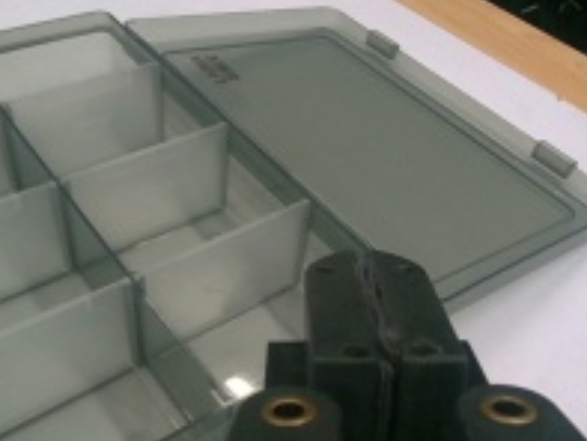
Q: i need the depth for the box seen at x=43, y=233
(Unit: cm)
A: Somewhere near 21.4 cm.
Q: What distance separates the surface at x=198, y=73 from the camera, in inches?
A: Approximately 13.3 in.
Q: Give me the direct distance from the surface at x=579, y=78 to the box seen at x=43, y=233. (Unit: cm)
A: It's about 34.7 cm.
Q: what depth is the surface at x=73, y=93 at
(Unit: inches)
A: 9.8 in from the camera.
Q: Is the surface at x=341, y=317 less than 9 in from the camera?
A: Yes.
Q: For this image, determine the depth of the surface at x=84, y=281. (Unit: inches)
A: Maybe 9.0 in.
